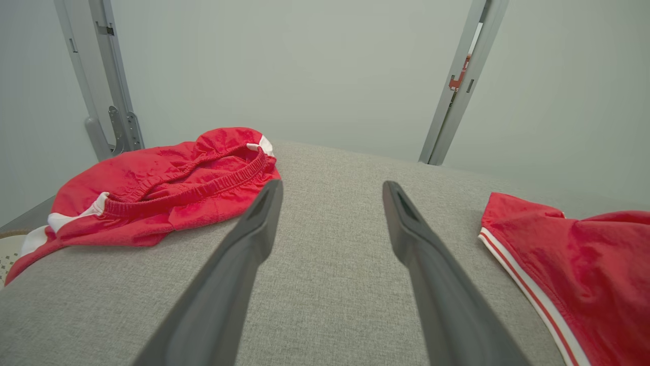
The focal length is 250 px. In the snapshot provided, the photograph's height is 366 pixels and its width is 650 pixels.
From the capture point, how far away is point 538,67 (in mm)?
608

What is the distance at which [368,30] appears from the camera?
24.51 inches

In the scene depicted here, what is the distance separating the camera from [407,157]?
776mm

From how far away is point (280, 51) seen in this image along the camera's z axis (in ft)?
2.215

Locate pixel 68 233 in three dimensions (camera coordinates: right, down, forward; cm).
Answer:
(-23.4, 5.4, 21.6)

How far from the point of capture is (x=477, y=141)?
0.724 meters

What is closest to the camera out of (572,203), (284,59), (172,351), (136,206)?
(172,351)

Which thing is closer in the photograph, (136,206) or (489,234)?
(136,206)

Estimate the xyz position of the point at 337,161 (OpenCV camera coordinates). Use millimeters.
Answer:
(23, -23, 421)

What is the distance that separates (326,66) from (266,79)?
0.179 m

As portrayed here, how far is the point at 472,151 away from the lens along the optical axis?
74.0cm

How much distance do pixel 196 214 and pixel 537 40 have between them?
81.8 centimetres

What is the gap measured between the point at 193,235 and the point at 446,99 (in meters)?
0.695

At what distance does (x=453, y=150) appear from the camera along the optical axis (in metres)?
0.748

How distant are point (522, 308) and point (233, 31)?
80.3 centimetres

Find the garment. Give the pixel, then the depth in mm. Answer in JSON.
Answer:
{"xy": [569, 264], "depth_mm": 204}

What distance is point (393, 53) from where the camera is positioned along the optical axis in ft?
2.101

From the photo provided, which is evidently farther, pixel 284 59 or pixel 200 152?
pixel 284 59
